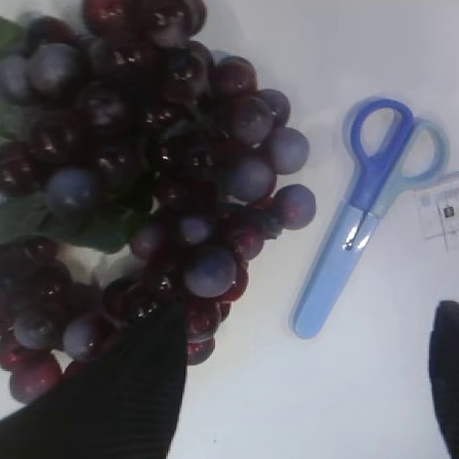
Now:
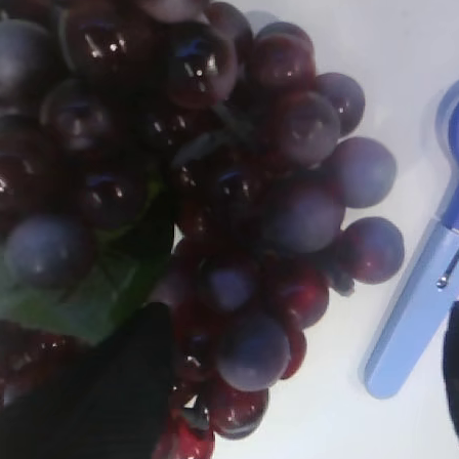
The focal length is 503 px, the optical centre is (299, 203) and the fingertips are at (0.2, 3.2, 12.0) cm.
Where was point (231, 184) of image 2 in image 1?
[198, 156]
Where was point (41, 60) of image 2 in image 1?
[75, 71]
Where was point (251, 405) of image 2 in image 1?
[206, 320]
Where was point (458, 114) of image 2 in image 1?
[356, 124]
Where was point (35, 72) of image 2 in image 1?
[70, 78]
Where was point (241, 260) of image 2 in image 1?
[202, 211]
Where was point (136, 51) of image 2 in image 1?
[146, 63]
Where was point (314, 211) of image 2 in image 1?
[254, 170]
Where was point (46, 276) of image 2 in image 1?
[74, 206]
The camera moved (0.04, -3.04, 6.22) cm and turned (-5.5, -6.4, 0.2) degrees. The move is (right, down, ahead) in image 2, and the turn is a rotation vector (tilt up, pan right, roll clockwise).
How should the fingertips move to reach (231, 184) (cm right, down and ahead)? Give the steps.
In image 1: (198, 156)
Lens distortion: small
Without the rotation = (198, 156) rotated by (5.5, 6.4, -0.2) degrees = (254, 108)
Parallax in y = 108 − 184 = -76 px
Pixels from centre = 108 − 203 = -95 px
Depth = (focal length × move down − pixels from centre × move ahead) ÷ parallax = (503 × (-3.04) − (-95) × 6.22) ÷ (-76) = (-1529.12 − (-590.9)) ÷ (-76) = -938.22 ÷ (-76) = 12.3 cm
Right of the camera = (x − centre x) × depth ÷ focal length = (231 − 299) × 12.3 ÷ 503 = -1.7 cm
Down from the camera = (y − centre y) × depth ÷ focal length = (184 − 203) × 12.3 ÷ 503 = -0.5 cm
From the fingertips = (right, down, depth) − fingertips = (-1.7, -0.5, 12.3) − (0.2, 3.2, 12.0) = (-1.9, -3.7, 0.3) cm
Is that point where the fingertips would close? no
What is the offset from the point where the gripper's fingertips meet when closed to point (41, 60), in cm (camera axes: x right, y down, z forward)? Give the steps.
In image 1: (75, 71)
Lens distortion: small
Without the rotation = (75, 71) rotated by (5.5, 6.4, -0.2) degrees = (133, 25)
Parallax in x = 133 − 41 = 92 px
Pixels from centre = 133 − 299 = -166 px
Depth = (focal length × move right − pixels from centre × move ahead) ÷ parallax = (503 × 0.04 − (-166) × 6.22) ÷ 92 = (20.12 − (-1032.52)) ÷ 92 = 1052.64 ÷ 92 = 11.4 cm
Right of the camera = (x − centre x) × depth ÷ focal length = (41 − 299) × 11.4 ÷ 503 = -5.8 cm
Down from the camera = (y − centre y) × depth ÷ focal length = (60 − 203) × 11.4 ÷ 503 = -3.2 cm
From the fingertips = (right, down, depth) − fingertips = (-5.8, -3.2, 11.4) − (0.2, 3.2, 12.0) = (-6.0, -6.4, -0.6) cm
Is that point where the fingertips would close? no
